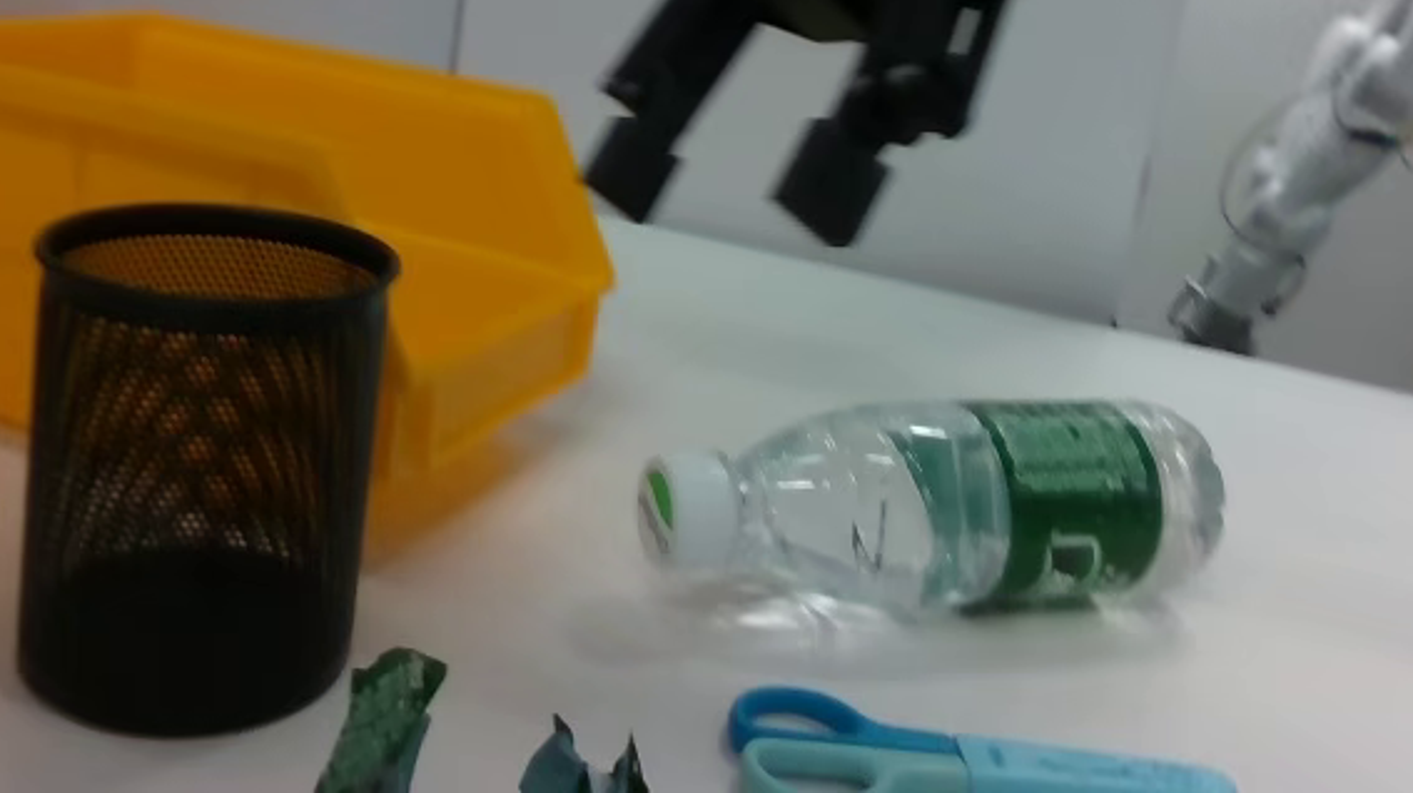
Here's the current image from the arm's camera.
<question>the bottle, width</question>
<answer>5.6 centimeters</answer>
<question>From the camera, how far is the bottle?</question>
<answer>41.3 centimeters</answer>
<question>Estimate how far the yellow bin near <16, 125> lies from the bottle near <905, 507> in the physical scene.</question>
<answer>27.8 centimeters</answer>
